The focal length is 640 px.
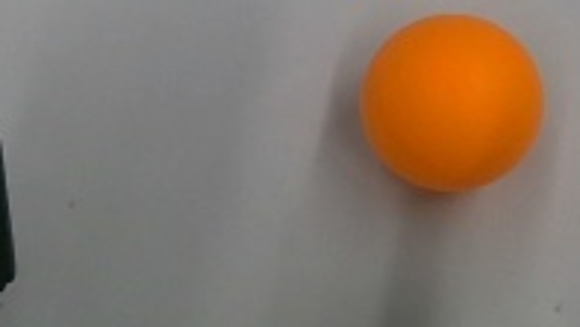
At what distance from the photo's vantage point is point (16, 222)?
0.18m

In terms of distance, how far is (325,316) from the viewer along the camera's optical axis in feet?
0.53

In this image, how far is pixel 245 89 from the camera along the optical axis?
0.580 ft

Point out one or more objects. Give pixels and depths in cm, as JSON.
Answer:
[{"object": "ball", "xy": [451, 104], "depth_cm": 13.2}]

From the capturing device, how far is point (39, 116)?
183 mm

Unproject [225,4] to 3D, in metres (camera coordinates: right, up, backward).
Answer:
(-0.019, 0.046, -0.183)

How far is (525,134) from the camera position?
0.14 m

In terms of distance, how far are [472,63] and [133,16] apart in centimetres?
10.2

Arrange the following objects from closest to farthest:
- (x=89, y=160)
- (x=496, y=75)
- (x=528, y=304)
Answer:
(x=496, y=75), (x=528, y=304), (x=89, y=160)

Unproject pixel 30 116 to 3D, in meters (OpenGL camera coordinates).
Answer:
(-0.076, 0.014, -0.183)

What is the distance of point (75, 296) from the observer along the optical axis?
0.17 meters

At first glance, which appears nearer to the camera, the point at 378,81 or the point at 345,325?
the point at 378,81

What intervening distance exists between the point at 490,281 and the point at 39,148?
127 mm

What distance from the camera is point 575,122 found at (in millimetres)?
164

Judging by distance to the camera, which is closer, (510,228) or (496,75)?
(496,75)

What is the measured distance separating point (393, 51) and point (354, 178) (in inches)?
1.60

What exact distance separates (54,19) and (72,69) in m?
0.02

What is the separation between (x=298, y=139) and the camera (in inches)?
6.79
